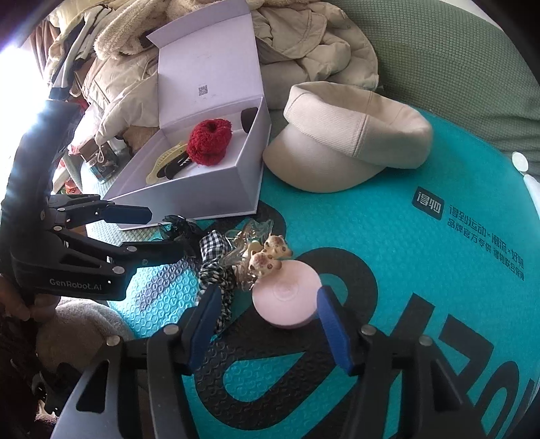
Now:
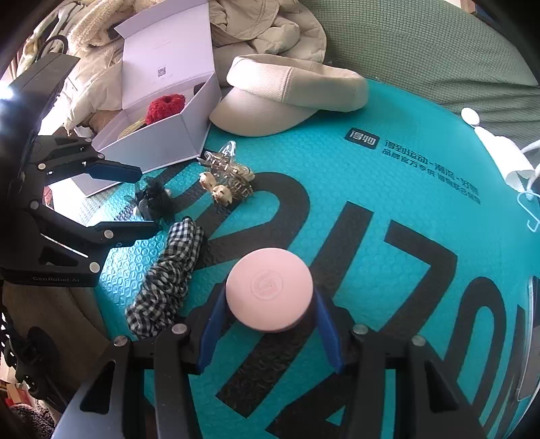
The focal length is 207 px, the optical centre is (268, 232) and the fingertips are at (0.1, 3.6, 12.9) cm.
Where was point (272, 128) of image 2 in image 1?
[338, 186]
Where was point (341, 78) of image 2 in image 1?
[414, 130]
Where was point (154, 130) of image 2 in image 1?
[205, 181]
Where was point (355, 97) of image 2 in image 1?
[425, 152]
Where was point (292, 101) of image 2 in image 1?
[364, 158]
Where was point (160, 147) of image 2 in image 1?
[210, 198]
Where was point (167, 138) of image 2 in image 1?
[218, 190]
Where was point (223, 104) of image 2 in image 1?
[281, 146]
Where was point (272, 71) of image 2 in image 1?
[343, 118]
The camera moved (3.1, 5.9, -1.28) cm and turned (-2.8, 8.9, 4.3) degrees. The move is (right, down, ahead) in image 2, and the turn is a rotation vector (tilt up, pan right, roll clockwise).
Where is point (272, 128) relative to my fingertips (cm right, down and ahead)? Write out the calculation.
Same point in image 1: (338, 186)
Lens distortion: too large to triangulate
Depth: about 22.2 cm
Right of the camera: about 0.4 cm
Down from the camera: about -12.2 cm
From the fingertips = (right, down, depth) - fingertips = (0.4, -12.2, 22.2) - (0.1, 3.6, 12.9) = (0.3, -15.8, 9.3) cm
Is that point where the fingertips would close? no
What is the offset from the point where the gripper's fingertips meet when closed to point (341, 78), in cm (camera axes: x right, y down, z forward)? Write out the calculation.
Same point in image 1: (414, 130)
Lens distortion: too large to triangulate
Depth: about 17.6 cm
Right of the camera: about 8.2 cm
Down from the camera: about -17.5 cm
From the fingertips = (right, down, depth) - fingertips = (8.2, -17.5, 17.6) - (0.1, 3.6, 12.9) = (8.1, -21.1, 4.7) cm
Is that point where the fingertips would close? no
